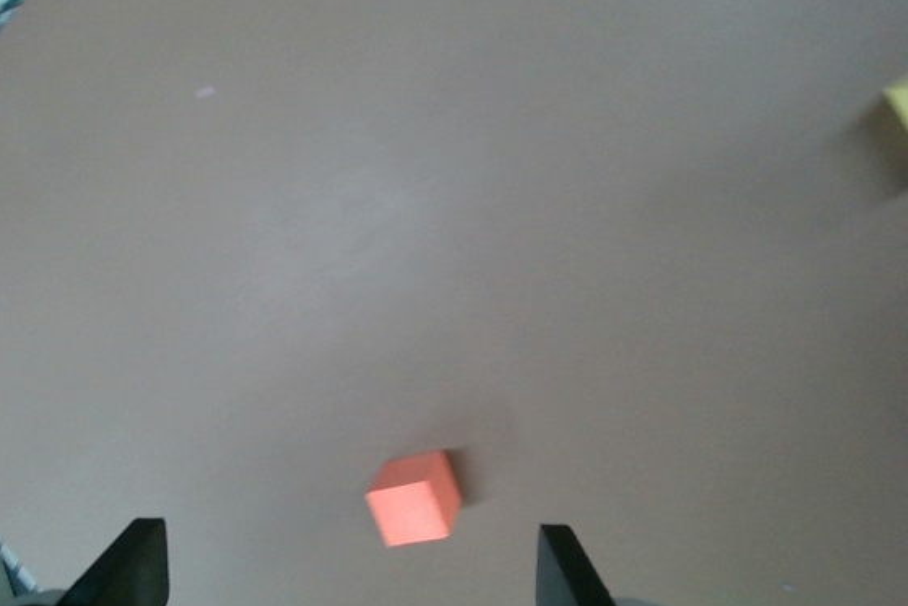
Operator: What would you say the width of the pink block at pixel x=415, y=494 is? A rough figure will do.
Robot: about 3 inches
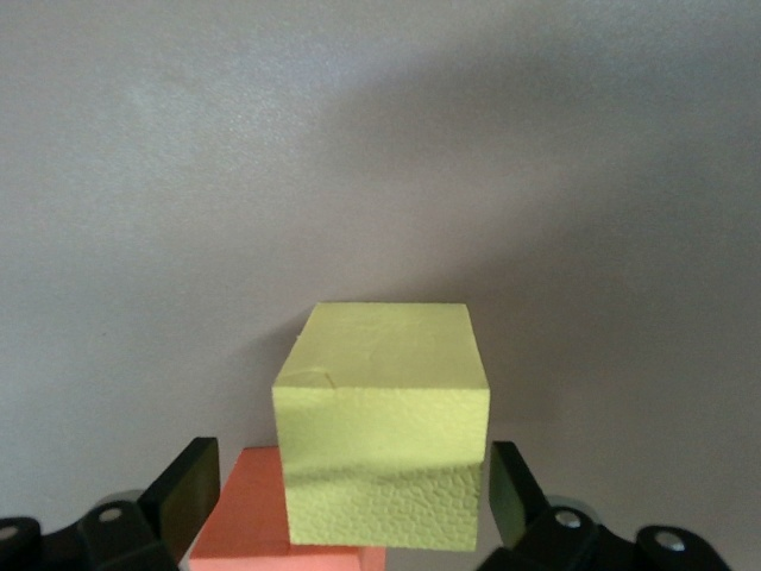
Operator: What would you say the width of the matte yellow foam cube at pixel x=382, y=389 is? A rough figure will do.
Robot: about 2 inches
